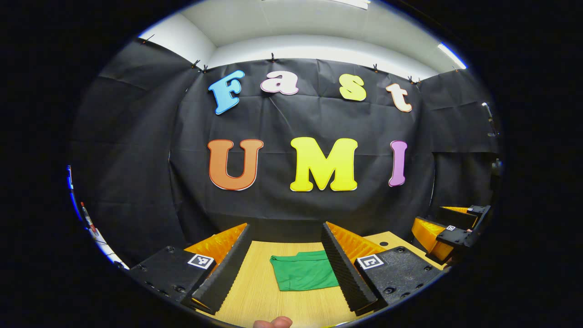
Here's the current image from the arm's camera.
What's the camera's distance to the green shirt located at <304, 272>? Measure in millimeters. Maybe 440 mm.
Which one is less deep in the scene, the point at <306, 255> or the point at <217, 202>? The point at <306, 255> sits closer.
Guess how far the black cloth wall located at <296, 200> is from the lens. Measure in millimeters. Roughly 714 mm from the viewpoint.
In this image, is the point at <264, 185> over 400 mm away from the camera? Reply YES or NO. YES
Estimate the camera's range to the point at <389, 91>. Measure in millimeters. Approximately 720 mm.
